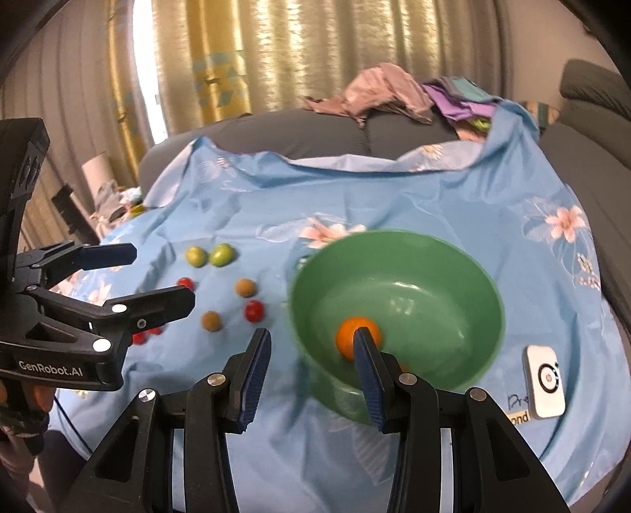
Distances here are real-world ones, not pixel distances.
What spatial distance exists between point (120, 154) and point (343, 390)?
1.53 metres

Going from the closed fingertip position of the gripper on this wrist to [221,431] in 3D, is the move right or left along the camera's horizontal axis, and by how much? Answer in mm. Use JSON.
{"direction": "left", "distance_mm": 29}

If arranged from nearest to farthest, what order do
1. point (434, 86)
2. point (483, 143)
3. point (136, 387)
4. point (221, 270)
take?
point (136, 387)
point (221, 270)
point (483, 143)
point (434, 86)

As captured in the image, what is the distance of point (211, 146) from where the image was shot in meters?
0.58

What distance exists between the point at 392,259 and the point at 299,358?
0.541 ft

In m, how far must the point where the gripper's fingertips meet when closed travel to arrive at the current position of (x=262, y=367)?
0.04

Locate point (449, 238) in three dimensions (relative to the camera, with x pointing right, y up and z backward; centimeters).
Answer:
(24.3, 5.7, -38.8)

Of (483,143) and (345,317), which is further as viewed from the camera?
(483,143)

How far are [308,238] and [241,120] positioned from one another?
536 mm

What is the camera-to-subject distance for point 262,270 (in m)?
0.37

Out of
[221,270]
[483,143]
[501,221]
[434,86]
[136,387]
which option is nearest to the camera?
[136,387]

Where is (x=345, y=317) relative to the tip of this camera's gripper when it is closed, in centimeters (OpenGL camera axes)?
(3.5, -1.7, -14.7)

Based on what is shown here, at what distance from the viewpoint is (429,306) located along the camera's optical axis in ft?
0.88

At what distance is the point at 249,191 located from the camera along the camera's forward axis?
62.5 cm

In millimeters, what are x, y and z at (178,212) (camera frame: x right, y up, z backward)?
(-362, 156, -566)

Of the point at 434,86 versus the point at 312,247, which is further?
the point at 434,86

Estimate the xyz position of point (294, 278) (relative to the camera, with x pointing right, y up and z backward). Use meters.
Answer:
(-0.019, -0.007, -0.236)

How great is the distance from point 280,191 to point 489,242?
0.50 m

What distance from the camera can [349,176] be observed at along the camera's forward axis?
0.61 metres

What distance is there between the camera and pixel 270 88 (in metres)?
0.83

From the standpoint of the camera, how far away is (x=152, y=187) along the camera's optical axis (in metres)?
0.63

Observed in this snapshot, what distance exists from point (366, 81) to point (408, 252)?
0.59 m

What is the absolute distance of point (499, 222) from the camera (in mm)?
428

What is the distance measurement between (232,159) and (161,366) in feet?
1.73

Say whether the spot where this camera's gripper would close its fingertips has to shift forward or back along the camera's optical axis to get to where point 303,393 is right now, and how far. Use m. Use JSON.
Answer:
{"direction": "forward", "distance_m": 0.071}

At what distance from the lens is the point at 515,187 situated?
17.65 inches
